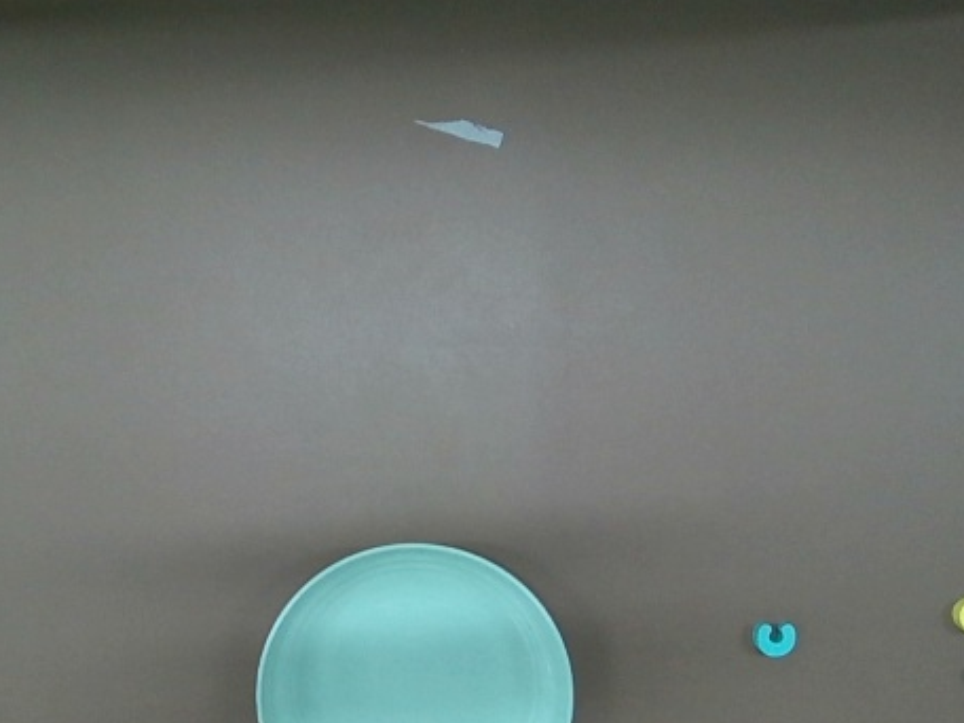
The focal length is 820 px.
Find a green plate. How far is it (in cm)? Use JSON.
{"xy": [415, 677], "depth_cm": 52.8}
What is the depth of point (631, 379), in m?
0.515
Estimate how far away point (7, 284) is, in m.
0.518
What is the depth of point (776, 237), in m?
0.506
